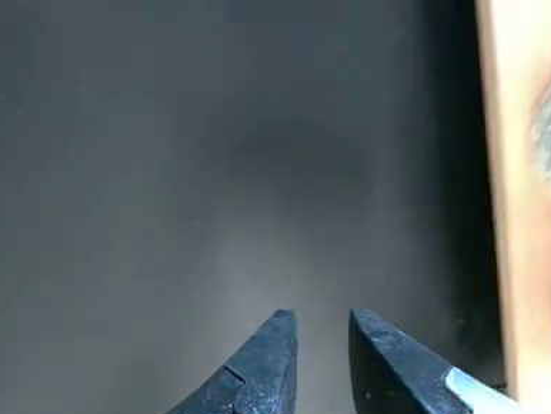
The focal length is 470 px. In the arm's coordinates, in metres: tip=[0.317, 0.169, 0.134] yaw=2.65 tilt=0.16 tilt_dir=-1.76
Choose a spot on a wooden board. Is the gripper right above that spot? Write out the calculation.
Wooden board: pixel (540, 33)
Going straight down, the gripper lands at: (321, 238)
Gap right in the picture ≈ 0.083 m
Gap up in the picture ≈ 0.090 m
Picture right, in the arm's axes = (cos(yaw), sin(yaw)) = (cos(2.65), sin(2.65)) = (-0.882, 0.472)
Picture up, in the arm's axes = (-sin(yaw), cos(yaw)) = (-0.472, -0.882)
Move = gap right * picture right + gap up * picture up = 0.083 * (-0.882, 0.472) + 0.090 * (-0.472, -0.882) = (-0.116, -0.040) m
Target = tip + move = (0.317, 0.169) + (-0.116, -0.040) = (0.201, 0.129) m
Length of the move = sqrt((-0.116)^2 + (-0.040)^2) = 0.123 m
Lined up (within 0.02 m)? 0.123 >= 0.02, so no
